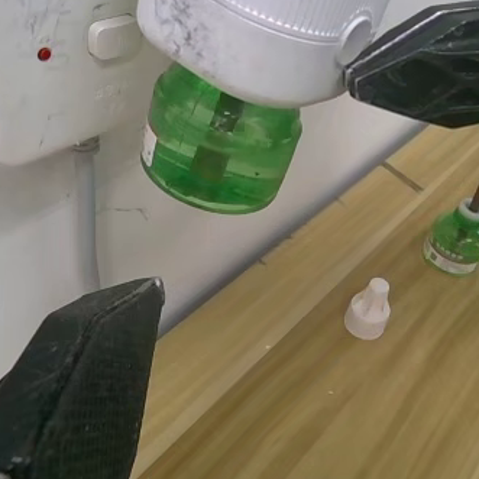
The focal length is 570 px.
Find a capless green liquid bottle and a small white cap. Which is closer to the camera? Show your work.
Capless green liquid bottle: at (458, 238), depth ≈ 39.2 cm
Small white cap: at (368, 310), depth ≈ 34.4 cm
Compare the depths: 34.4 < 39.2
Closer: small white cap
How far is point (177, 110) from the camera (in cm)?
13.9
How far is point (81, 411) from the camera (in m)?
0.067
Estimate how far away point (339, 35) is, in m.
0.113
